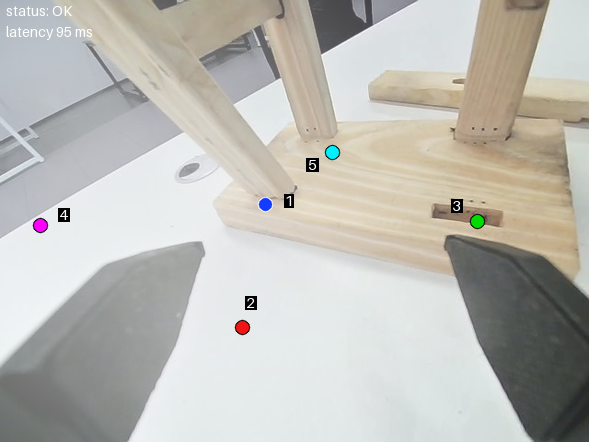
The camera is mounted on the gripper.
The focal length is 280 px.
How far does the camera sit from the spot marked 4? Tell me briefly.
Estimated at 14 in.
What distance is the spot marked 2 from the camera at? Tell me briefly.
It's roughly 8 in from the lens.
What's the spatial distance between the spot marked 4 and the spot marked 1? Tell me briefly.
The distance is about 13 in.
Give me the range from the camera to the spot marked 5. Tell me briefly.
Its depth is about 10 in.
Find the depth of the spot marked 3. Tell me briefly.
7 in from the camera.
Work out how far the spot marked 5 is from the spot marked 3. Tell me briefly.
Just about 5 in.
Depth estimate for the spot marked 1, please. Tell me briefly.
It's roughly 9 in from the lens.
